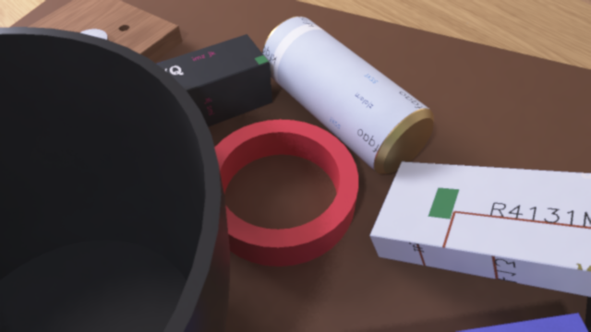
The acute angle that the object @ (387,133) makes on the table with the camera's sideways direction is 53 degrees.
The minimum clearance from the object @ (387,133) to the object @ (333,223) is 0.4 centimetres.
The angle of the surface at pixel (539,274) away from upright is 0 degrees.
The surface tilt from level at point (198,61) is 0 degrees.
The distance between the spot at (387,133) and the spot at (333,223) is 6.5 centimetres.
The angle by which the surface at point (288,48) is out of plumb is 51 degrees.
